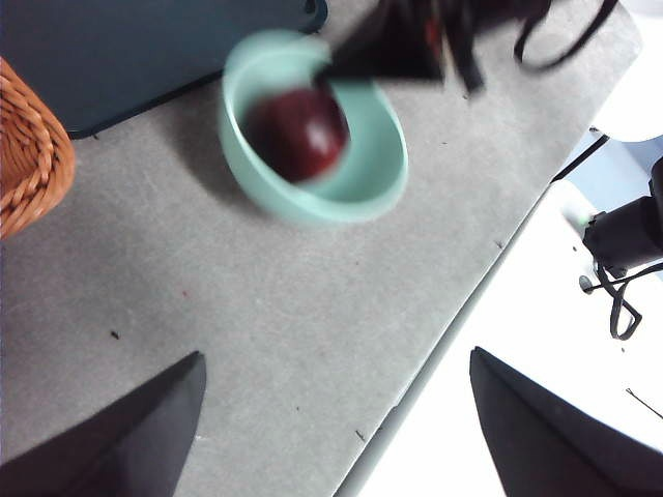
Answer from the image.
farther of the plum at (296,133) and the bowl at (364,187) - the bowl
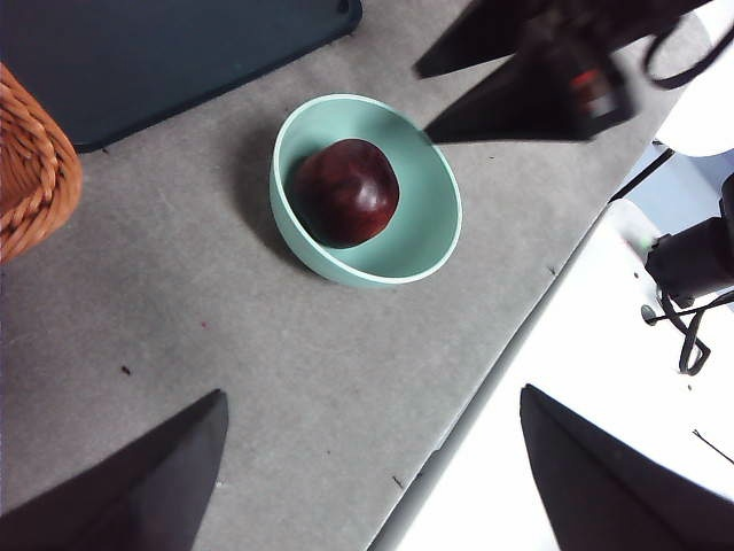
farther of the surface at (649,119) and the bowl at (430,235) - the surface at (649,119)
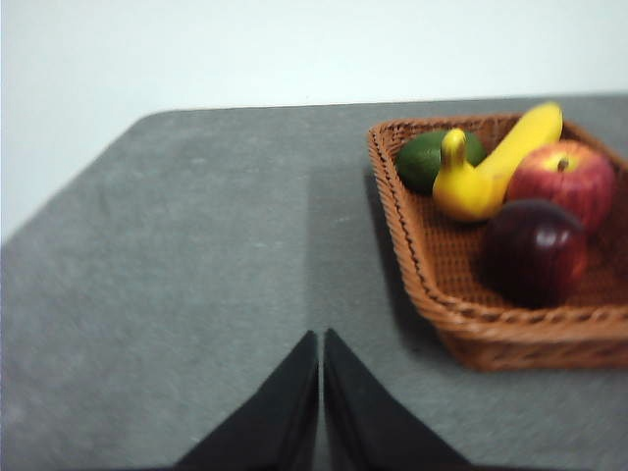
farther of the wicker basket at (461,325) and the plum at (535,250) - the plum
